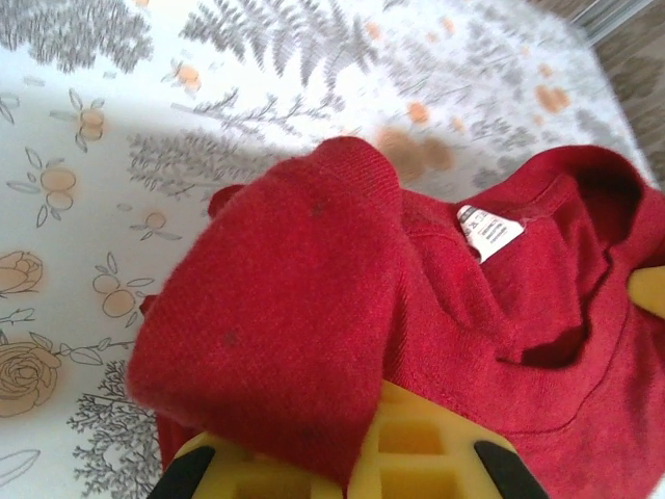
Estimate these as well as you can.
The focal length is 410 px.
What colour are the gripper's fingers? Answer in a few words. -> Yellow, with some black
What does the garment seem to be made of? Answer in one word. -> Fabric
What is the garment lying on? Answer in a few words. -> A surface with a floral pattern
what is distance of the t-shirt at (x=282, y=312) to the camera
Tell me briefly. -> That's 6.2 centimetres.
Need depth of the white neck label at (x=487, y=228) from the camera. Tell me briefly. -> Roughly 15.1 centimetres from the viewpoint.
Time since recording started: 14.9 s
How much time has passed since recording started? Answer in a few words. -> 14.9 s
